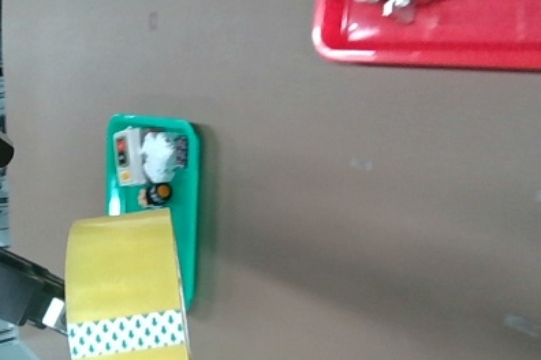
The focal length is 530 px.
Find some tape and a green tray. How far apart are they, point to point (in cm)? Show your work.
Tape: at (125, 297), depth ≈ 24.0 cm
Green tray: at (120, 198), depth ≈ 103.4 cm
Offset in the image plane ≈ 15.5 cm
Depth offset = 103.4 - 24.0 = 79.4 cm
Total distance = sqrt(offset in the image plane^2 + depth offset^2) = sqrt(15.5^2 + 79.4^2) = 80.9 cm
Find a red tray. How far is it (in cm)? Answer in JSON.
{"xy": [500, 22], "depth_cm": 50.3}
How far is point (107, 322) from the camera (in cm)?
23.8
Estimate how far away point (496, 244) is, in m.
0.535
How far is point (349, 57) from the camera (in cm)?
61.6
